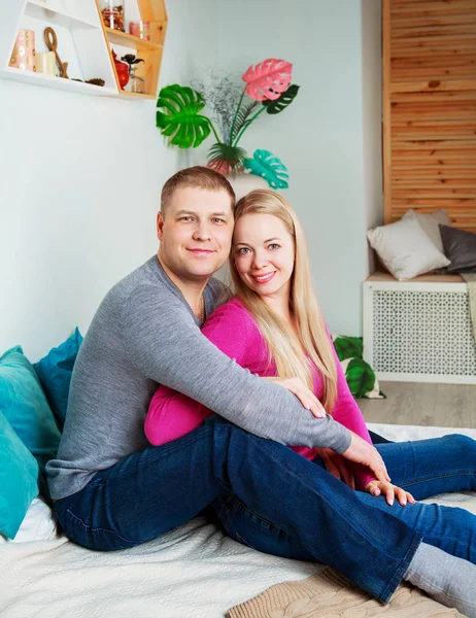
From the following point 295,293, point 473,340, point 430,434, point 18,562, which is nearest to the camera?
point 18,562

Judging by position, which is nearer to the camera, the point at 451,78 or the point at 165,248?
the point at 165,248

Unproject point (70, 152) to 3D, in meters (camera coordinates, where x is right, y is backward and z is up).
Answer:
(-0.58, -2.86, 0.54)

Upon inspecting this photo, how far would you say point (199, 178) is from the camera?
1.96 metres

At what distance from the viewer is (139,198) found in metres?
3.50

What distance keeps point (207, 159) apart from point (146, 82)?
3.23 ft

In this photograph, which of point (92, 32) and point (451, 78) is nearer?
point (92, 32)

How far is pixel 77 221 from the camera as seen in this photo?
2.92 metres

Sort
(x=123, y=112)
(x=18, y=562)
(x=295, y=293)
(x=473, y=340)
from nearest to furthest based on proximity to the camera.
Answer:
(x=18, y=562), (x=295, y=293), (x=123, y=112), (x=473, y=340)

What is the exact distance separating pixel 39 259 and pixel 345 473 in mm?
1215

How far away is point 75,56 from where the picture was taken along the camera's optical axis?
9.34 ft

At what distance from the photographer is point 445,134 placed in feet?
16.1

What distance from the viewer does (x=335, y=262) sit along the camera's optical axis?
177 inches

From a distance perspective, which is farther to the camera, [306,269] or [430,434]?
[430,434]

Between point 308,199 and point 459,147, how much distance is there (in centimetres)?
106

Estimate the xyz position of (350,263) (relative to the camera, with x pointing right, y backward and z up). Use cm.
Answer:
(61, -448, 25)

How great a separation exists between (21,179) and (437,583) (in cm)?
166

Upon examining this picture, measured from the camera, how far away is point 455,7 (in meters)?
4.64

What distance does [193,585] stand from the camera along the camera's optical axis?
5.70 ft

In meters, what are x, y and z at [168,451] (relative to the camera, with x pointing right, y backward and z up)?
(-0.15, -1.79, -0.31)

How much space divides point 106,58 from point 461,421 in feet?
7.22

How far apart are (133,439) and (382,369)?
2.80 meters

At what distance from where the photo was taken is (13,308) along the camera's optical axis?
8.27ft
